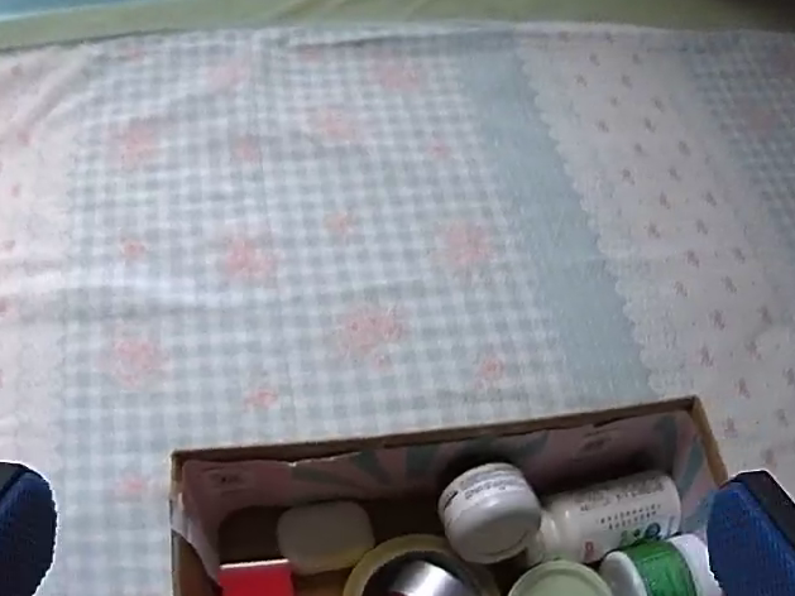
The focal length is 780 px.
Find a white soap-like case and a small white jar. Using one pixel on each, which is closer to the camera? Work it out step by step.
White soap-like case: at (324, 533), depth ≈ 46.5 cm
Small white jar: at (488, 510), depth ≈ 41.5 cm
Depths: 41.5 < 46.5
Answer: small white jar
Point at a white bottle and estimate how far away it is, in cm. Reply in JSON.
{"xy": [604, 510], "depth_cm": 45.2}
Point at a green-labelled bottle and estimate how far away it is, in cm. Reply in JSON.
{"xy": [667, 592], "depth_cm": 40.4}
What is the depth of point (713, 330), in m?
0.587
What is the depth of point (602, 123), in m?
0.710
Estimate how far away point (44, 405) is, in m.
0.515
